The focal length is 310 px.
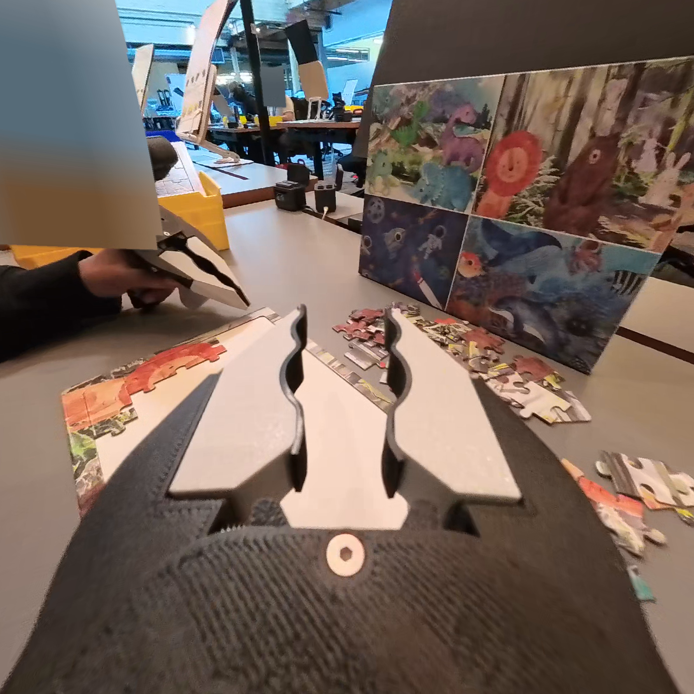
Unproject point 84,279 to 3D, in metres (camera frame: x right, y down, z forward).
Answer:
(-0.286, -0.073, 0.340)

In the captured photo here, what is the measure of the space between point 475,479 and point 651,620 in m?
0.181

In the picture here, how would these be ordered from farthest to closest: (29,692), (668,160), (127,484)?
(668,160)
(127,484)
(29,692)

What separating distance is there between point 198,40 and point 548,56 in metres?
1.392

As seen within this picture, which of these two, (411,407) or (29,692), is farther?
(411,407)

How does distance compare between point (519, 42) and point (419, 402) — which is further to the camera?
point (519, 42)

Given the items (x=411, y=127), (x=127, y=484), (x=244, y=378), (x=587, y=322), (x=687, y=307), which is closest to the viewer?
(x=127, y=484)

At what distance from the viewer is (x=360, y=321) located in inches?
14.27

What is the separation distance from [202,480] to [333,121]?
2.963 metres

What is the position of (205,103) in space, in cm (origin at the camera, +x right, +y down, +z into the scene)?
(-46.5, -79.6, 100.6)

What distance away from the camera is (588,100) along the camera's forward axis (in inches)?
8.73

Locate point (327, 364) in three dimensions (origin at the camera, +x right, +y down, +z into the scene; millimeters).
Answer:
(-20, 18, 308)

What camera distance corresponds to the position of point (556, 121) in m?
0.239

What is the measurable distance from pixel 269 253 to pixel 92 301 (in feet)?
0.880

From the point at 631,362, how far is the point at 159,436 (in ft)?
1.245

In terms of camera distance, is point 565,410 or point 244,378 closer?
point 244,378

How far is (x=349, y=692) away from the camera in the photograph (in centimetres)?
3.9

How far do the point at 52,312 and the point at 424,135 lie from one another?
1.457 feet

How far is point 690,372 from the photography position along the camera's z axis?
0.918 feet

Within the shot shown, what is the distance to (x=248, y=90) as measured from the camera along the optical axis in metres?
4.128

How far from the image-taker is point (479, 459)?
70 mm

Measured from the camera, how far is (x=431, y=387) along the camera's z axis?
0.292ft

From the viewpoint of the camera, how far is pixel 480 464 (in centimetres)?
6.9
